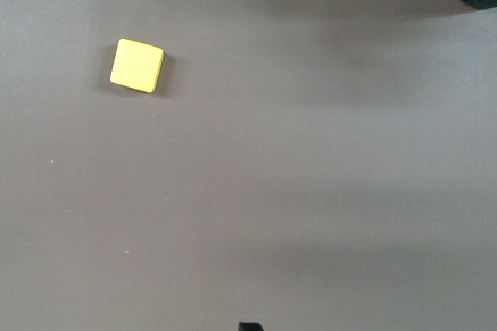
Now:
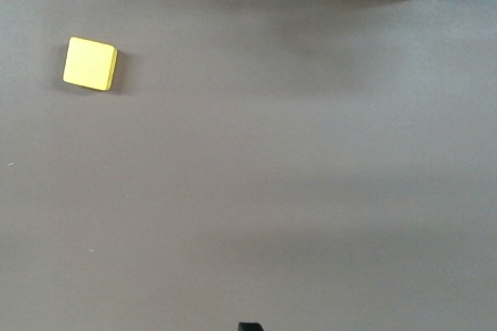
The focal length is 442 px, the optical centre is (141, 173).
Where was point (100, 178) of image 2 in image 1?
[140, 179]
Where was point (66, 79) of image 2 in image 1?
[113, 79]
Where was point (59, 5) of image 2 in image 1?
[108, 5]
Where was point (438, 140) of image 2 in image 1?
[488, 157]
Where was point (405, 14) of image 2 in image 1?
[461, 27]
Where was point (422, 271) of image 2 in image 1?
[464, 290]
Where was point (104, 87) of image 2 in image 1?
[149, 89]
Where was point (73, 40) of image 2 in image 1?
[122, 41]
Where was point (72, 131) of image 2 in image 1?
[114, 131]
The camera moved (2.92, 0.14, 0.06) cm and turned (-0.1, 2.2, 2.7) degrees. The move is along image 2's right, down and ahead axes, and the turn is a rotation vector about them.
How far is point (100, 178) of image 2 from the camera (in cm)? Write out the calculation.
Match in image 1: (140, 179)
Lens distortion: small
With the camera's turn undone = (140, 179) rotated by (0.1, -2.2, -2.7) degrees = (123, 179)
Shift in x = 123 - 100 = 23 px
Pixels from centre = 123 - 141 = -18 px
Depth = (focal length * move right - pixels from centre * move ahead) / shift = (442 * 2.92 - (-18) * 0.06) / 23 = (1290.64 - (-1.08)) / 23 = 1291.72 / 23 = 56.2 cm
